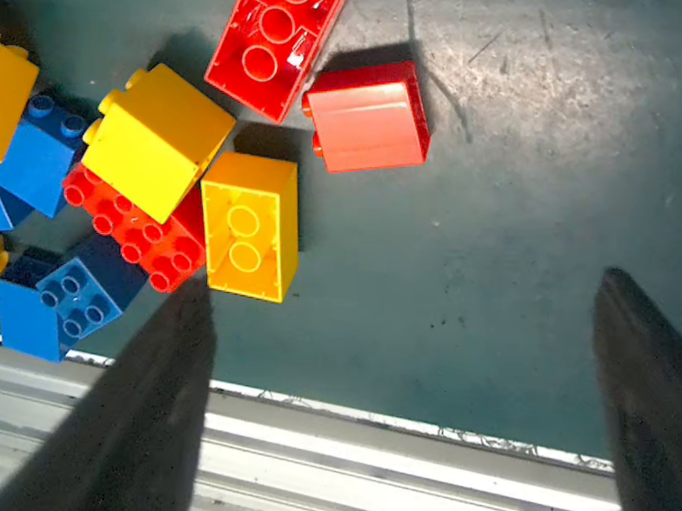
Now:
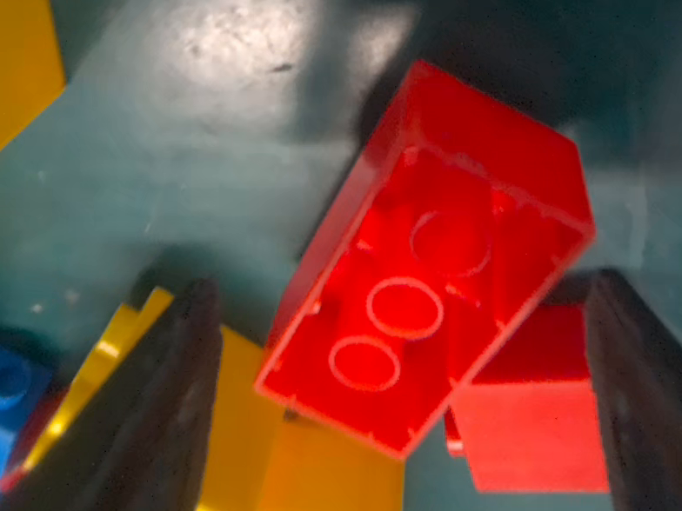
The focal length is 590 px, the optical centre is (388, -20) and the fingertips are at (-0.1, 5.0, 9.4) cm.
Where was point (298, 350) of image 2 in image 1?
[227, 54]
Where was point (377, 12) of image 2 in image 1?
out of view
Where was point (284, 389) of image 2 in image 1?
[220, 79]
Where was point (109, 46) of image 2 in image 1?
out of view
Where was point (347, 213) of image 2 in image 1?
out of view
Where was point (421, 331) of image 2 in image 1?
[285, 39]
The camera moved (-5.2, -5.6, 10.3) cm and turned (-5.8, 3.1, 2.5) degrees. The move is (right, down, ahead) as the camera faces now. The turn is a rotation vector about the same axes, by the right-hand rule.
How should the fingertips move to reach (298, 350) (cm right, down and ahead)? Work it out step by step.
Same point in image 1: (227, 54)
Lens distortion: small
With the camera's turn undone = (227, 54) rotated by (5.8, -3.1, -2.5) degrees = (196, 2)
Parallax in y = 2 − 350 = -348 px
Pixels from centre = 2 − (-20) = 22 px
Depth = (focal length × move down − pixels from centre × move ahead) / parallax = (590 × (-5.6) − 22 × 10.3) / (-348) = (-3304 − 226.6) / (-348) = -3530.6 / (-348) = 10.1 cm
Right of the camera ≈ -1.5 cm
Down from the camera ≈ 6.0 cm
Offset = (right, down, depth) − fingertips = (-1.5, 6.0, 10.1) − (-0.1, 5.0, 9.4) = (-1.4, 1.0, 0.7) cm
Between the fingers? maybe
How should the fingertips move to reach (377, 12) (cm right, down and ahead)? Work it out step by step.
Same point in image 1: out of view, so can't triangulate
Depth by eye ≈ 10.4 cm
Right of the camera = (x − centre x) × depth / focal length = (377 − 388) × 10.4 / 590 = -0.2 cm
Down from the camera = (y − centre y) × depth / focal length = (12 − (-20)) × 10.4 / 590 = 0.6 cm
Offset = (right, down, depth) − fingertips = (-0.2, 0.6, 10.4) − (-0.1, 5.0, 9.4) = (-0.1, -4.4, 1.0) cm
Between the fingers? no
